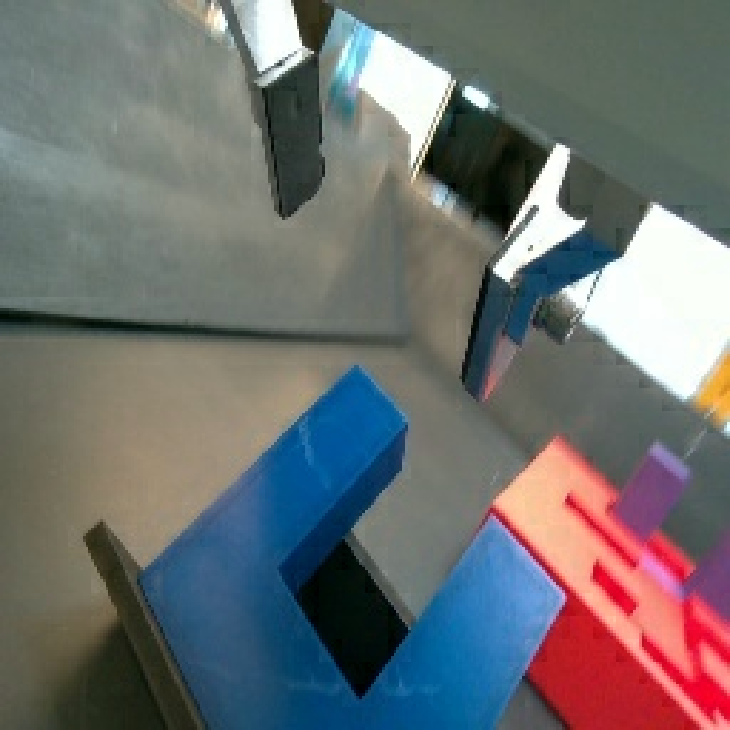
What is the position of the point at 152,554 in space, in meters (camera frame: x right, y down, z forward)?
(-0.088, 0.062, 0.191)

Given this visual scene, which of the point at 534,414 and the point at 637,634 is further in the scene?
the point at 534,414

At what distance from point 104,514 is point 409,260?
1.682ft

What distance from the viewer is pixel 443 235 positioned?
2.039ft

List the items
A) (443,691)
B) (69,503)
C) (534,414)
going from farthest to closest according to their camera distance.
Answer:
(534,414) → (69,503) → (443,691)

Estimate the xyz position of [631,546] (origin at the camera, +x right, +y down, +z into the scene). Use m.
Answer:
(0.223, 0.111, 0.358)

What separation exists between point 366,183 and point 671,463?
1.350 ft

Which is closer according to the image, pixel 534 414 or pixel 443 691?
pixel 443 691

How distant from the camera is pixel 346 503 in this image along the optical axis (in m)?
0.17

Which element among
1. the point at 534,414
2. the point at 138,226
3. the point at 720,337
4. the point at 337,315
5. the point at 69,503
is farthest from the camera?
the point at 720,337

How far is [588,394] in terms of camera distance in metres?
0.52

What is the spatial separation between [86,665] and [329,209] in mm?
419

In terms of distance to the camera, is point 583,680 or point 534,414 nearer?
point 583,680

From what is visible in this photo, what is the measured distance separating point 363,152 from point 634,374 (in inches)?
15.35

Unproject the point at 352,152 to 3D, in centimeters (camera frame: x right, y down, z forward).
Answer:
(-0.6, -20.4, 57.1)

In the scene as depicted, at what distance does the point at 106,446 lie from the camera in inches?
8.60

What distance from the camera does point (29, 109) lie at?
0.850 feet

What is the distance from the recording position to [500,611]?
0.14 m

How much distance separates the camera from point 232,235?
37.7cm

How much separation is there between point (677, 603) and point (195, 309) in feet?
1.37

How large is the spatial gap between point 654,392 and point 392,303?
12.54 inches

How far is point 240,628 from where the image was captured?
0.14 metres

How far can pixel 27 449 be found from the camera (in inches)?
7.64
